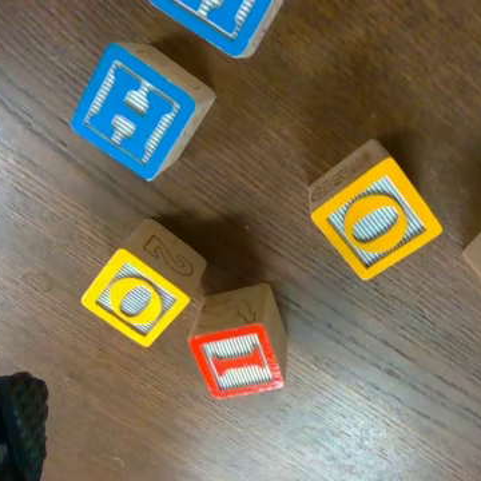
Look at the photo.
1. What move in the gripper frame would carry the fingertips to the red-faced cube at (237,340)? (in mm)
8 left, then 29 down, then 54 forward
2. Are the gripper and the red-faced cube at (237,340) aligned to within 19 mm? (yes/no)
No
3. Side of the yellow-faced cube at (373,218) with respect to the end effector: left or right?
right
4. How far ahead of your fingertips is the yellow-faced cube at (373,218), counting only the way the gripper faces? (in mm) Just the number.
52
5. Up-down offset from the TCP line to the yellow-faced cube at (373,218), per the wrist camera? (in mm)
20 up
